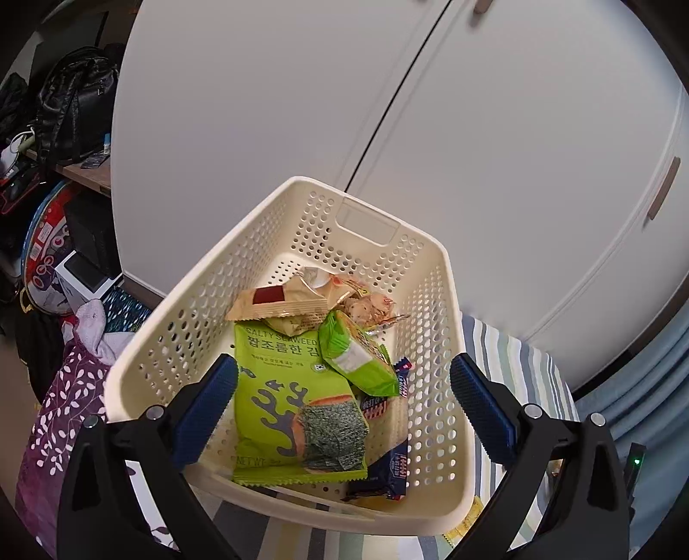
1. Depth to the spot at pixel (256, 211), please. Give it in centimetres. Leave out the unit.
20.5
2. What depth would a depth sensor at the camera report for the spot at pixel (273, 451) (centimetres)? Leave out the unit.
11.5
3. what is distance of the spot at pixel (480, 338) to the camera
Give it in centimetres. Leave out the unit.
39.4
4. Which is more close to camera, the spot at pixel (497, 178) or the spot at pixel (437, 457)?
spot at pixel (437, 457)
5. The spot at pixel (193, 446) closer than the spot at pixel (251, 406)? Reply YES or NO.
YES
